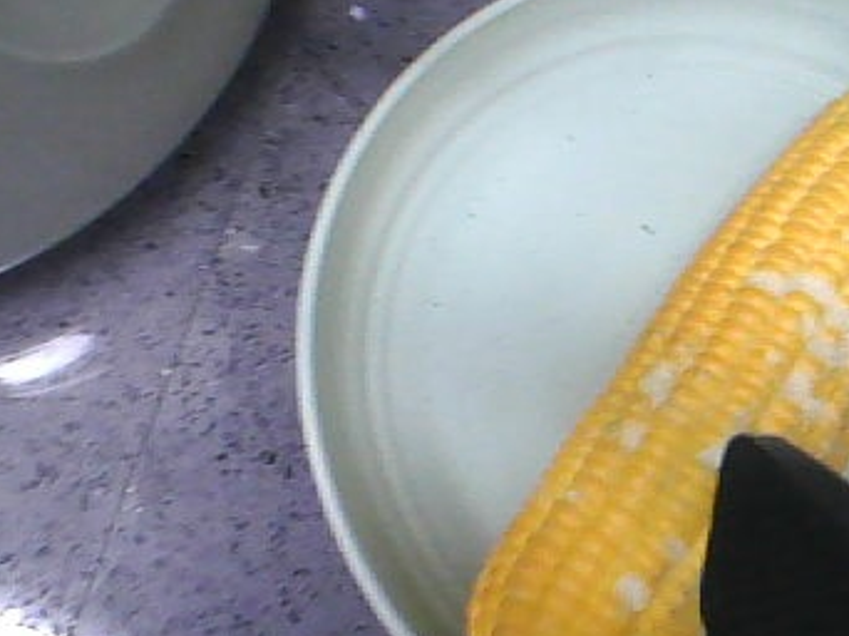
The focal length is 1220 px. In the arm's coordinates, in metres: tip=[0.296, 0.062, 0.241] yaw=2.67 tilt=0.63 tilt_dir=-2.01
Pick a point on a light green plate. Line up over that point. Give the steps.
Light green plate: pixel (517, 204)
Spot straight below the gripper: (344, 526)
Gap right in the image ≈ 0.041 m
Gap up in the image ≈ 0.077 m
Image right, in the arm's axes = (cos(yaw), sin(yaw)) = (cos(2.67), sin(2.67)) = (-0.891, 0.454)
Image up, in the arm's axes = (-sin(yaw), cos(yaw)) = (-0.454, -0.891)
Move = gap right · image right + gap up · image up = 0.041 · (-0.891, 0.454) + 0.077 · (-0.454, -0.891) = (-0.071, -0.050) m
New position = tip + move = (0.296, 0.062) + (-0.071, -0.050) = (0.225, 0.012) m
Length of the move = √((-0.071)² + (-0.050)²) = 0.087 m
Already lined up (within 0.02 m)? 0.087 ≥ 0.02, so no
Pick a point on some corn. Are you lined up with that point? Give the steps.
Corn: pixel (780, 334)
Spot straight below the gripper: (344, 526)
Gap right in the image ≈ 0.088 m
Gap up in the image ≈ 0.039 m
Image right, in the arm's axes = (cos(yaw), sin(yaw)) = (cos(2.67), sin(2.67)) = (-0.891, 0.454)
Image up, in the arm's axes = (-sin(yaw), cos(yaw)) = (-0.454, -0.891)
Move = gap right · image right + gap up · image up = 0.088 · (-0.891, 0.454) + 0.039 · (-0.454, -0.891) = (-0.096, 0.005) m
New position = tip + move = (0.296, 0.062) + (-0.096, 0.005) = (0.200, 0.067) m
Length of the move = √((-0.096)² + 0.005²) = 0.096 m
Lined up (within 0.02 m)? 0.096 ≥ 0.02, so no
